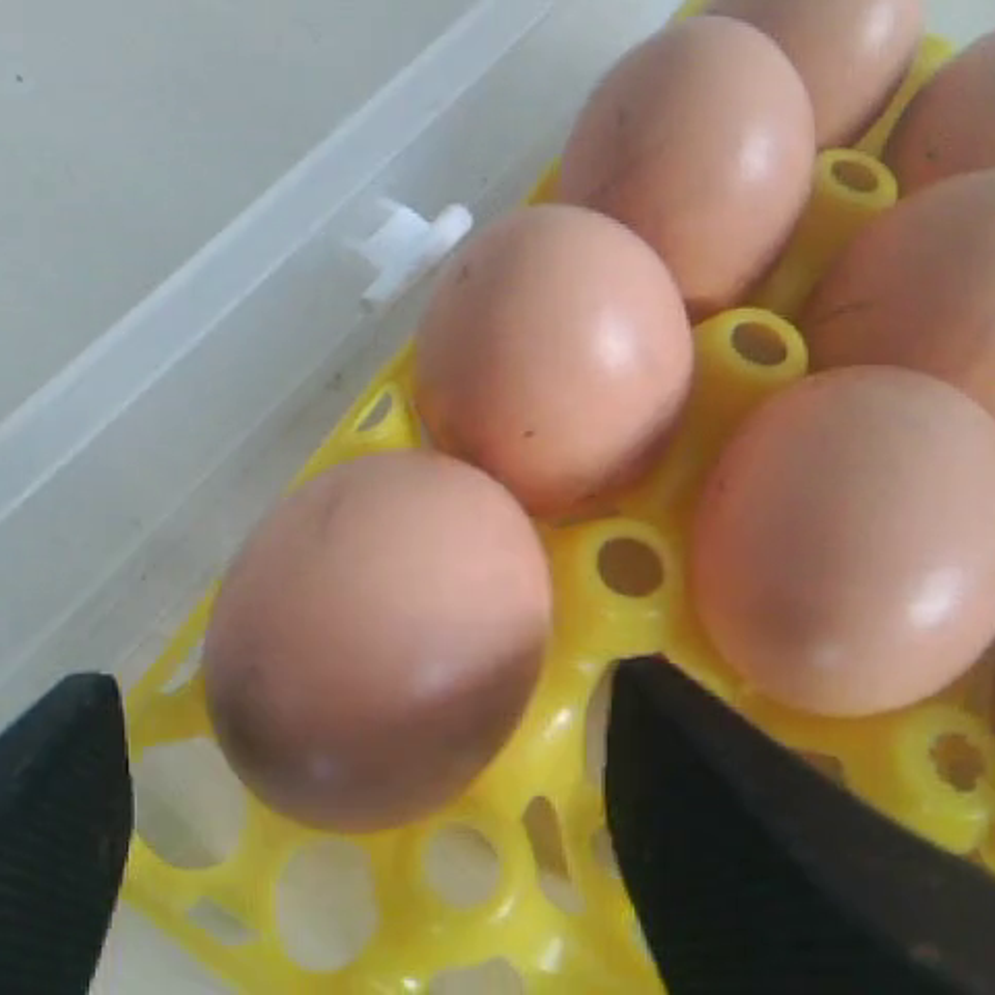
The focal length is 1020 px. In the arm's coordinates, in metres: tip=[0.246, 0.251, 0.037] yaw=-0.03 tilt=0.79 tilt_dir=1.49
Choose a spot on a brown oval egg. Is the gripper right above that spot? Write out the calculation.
Brown oval egg: pixel (376, 641)
Spot straight below the gripper: (363, 745)
Offset right in the picture ≈ 0.002 m
Offset up in the picture ≈ 0.011 m
Picture right, in the arm's axes = (cos(yaw), sin(yaw)) = (cos(-0.03), sin(-0.03)) = (1.000, -0.030)
Picture up, in the arm's axes = (-sin(yaw), cos(yaw)) = (0.030, 1.000)
Move = offset right * picture right + offset up * picture up = 0.002 * (1.000, -0.030) + 0.011 * (0.030, 1.000) = (0.002, 0.011) m
Goal = tip + move = (0.246, 0.251) + (0.002, 0.011) = (0.248, 0.262) m
Length of the move = sqrt(0.002^2 + 0.011^2) = 0.011 m
Lined up (within 0.02 m)? 0.011 < 0.02, so yes
